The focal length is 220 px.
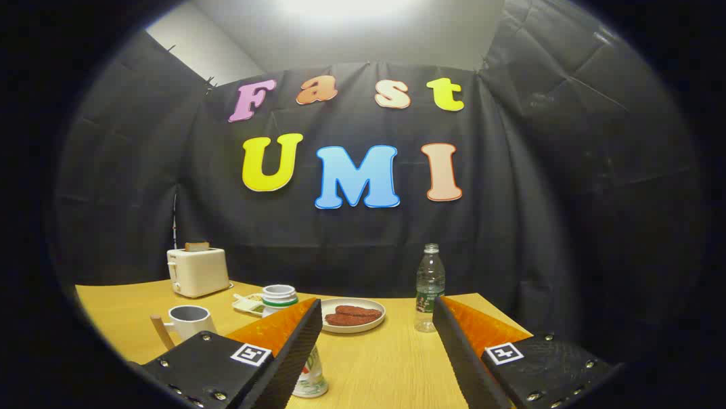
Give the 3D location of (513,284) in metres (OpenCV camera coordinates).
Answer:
(0.592, 0.359, 0.679)

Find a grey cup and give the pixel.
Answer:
(190, 317)

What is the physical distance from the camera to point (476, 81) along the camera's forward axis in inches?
33.44

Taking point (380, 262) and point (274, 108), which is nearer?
point (380, 262)

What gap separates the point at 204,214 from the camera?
3.080 ft

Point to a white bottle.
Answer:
(310,383)

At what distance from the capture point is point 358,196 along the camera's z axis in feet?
2.818

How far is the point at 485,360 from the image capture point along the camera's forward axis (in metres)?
0.058

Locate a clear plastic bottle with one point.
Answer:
[428, 290]

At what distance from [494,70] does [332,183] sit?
103.9 centimetres

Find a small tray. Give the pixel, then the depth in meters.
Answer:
(249,303), 0.508 meters

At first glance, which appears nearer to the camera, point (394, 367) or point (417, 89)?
point (394, 367)

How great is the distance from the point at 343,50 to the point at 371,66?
0.386m

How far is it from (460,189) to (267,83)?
122.0 cm

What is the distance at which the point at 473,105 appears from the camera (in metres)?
0.836

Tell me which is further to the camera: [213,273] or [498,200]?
[498,200]

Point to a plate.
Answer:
[353, 315]

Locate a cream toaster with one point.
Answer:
(195, 271)

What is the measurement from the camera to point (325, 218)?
86.3 cm

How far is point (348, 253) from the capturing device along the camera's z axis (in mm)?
833

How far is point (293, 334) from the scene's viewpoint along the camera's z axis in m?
0.090

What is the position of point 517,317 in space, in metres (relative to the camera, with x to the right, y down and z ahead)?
(0.596, 0.507, 0.599)

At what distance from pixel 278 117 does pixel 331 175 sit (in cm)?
47.4
